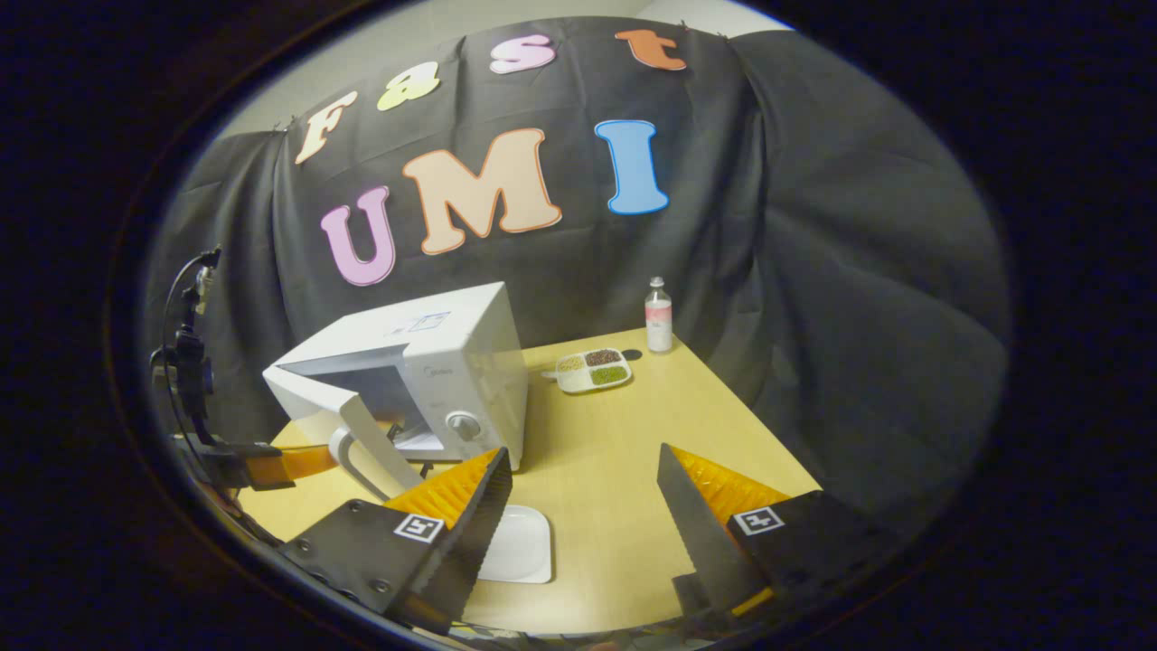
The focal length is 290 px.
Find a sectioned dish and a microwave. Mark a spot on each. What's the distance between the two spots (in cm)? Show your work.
Sectioned dish: pixel (593, 371), depth: about 61.8 cm
Microwave: pixel (452, 344), depth: about 28.7 cm
Difference across the image: about 18.3 cm
Depth difference = 61.8 - 28.7 = 33.1 cm
Straight-line distance = sqrt(difference across the image^2 + depth difference^2) = sqrt(18.3^2 + 33.1^2) = 37.8 cm
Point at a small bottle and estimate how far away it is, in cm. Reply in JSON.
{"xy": [658, 316], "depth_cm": 60.2}
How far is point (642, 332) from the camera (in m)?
0.76
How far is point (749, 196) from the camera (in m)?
0.62
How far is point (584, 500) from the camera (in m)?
0.33
